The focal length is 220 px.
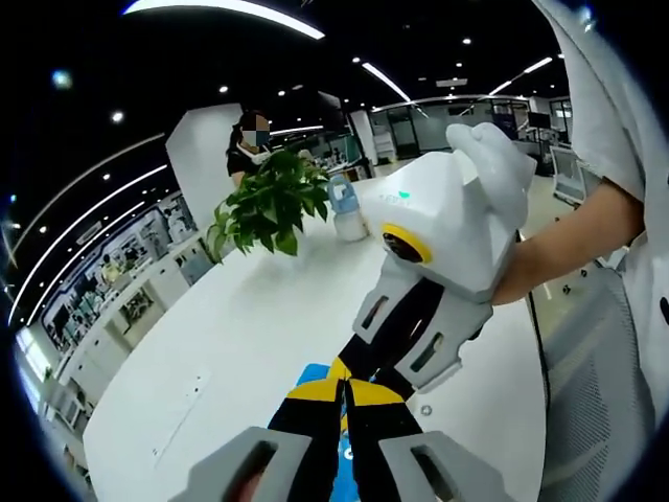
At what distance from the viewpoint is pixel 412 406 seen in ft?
0.786

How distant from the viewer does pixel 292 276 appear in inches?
24.35

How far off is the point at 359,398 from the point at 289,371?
301mm

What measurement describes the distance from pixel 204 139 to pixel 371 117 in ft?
13.387

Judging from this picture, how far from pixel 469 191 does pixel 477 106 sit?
21.231 ft

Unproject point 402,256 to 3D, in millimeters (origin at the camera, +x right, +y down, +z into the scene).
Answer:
(28, -6, 107)

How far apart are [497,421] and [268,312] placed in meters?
0.509

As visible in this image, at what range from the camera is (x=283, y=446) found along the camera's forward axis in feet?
0.153

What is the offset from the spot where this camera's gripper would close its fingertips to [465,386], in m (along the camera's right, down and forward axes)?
(0.157, 0.098, 0.118)

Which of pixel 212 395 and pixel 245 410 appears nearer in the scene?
pixel 245 410

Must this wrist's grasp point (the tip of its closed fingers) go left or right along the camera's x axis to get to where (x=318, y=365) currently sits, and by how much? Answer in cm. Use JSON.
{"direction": "left", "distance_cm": 4.1}

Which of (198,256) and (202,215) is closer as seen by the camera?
(202,215)

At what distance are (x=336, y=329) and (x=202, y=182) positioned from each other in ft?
9.747

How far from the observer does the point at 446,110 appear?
410.7 cm

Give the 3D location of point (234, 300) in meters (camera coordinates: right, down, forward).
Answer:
(-0.336, 0.095, 0.604)

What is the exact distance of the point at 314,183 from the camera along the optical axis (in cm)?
57.2

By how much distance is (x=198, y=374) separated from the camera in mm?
374

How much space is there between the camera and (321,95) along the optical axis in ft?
4.774

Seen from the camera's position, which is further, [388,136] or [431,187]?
[388,136]

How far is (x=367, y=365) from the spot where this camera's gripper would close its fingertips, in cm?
3.0

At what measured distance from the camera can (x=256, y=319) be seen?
496 mm

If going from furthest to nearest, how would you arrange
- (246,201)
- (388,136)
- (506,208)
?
1. (388,136)
2. (246,201)
3. (506,208)

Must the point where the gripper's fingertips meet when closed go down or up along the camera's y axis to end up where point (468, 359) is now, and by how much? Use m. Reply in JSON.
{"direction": "down", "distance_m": 0.072}

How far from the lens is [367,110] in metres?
4.418

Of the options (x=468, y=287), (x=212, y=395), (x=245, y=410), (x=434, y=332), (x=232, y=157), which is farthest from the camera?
(x=232, y=157)

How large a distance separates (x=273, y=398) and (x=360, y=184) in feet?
4.494

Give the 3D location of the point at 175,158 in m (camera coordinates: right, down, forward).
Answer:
(-2.363, -1.535, 2.076)
